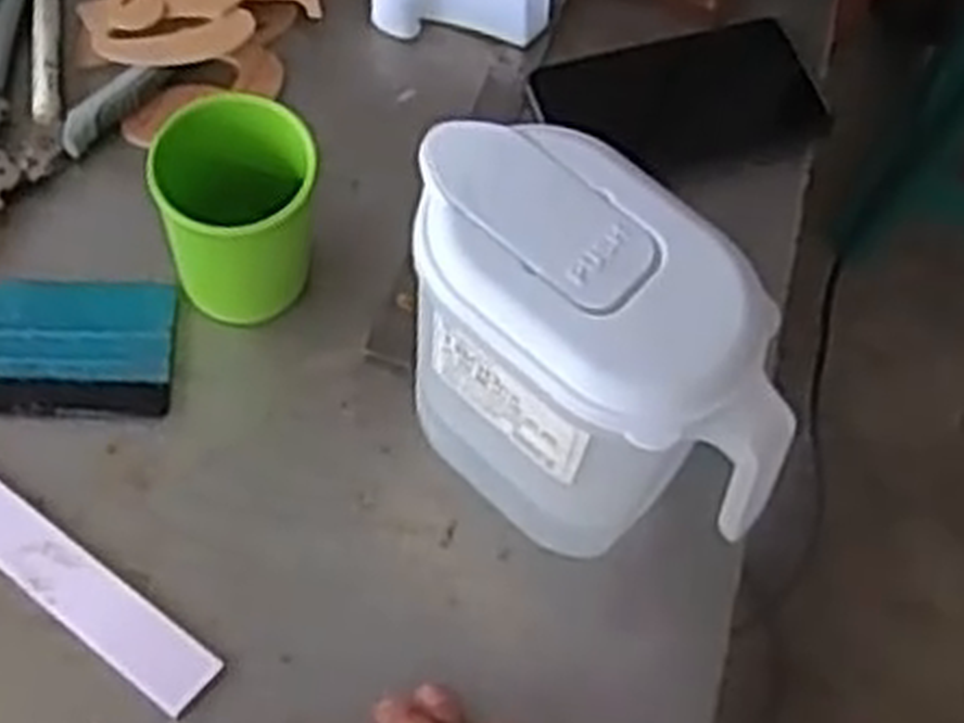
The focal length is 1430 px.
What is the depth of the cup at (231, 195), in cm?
68.1
